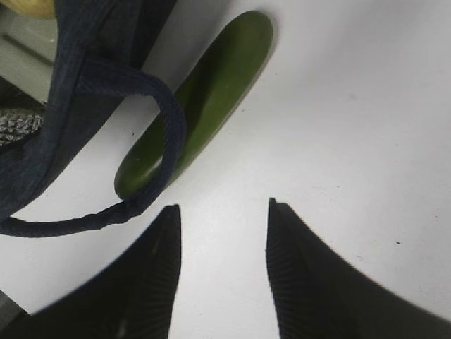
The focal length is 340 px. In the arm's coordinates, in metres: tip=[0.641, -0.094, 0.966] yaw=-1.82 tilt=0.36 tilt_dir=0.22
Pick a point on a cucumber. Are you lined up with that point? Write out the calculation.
Cucumber: pixel (211, 91)
Spot straight below the gripper: (253, 165)
Error right in the picture ≈ -0.028 m
Error up in the picture ≈ 0.057 m
Picture right, in the arm's axes = (cos(yaw), sin(yaw)) = (cos(-1.82), sin(-1.82)) = (-0.247, -0.969)
Picture up, in the arm's axes = (-sin(yaw), cos(yaw)) = (0.969, -0.247)
Move = error right · picture right + error up · picture up = -0.028 · (-0.247, -0.969) + 0.057 · (0.969, -0.247) = (0.062, 0.013) m
Goal = tip + move = (0.641, -0.094) + (0.062, 0.013) = (0.703, -0.081) m
Length of the move = √(0.062² + 0.013²) = 0.063 m
Lined up (within 0.02 m)? 0.063 ≥ 0.02, so no
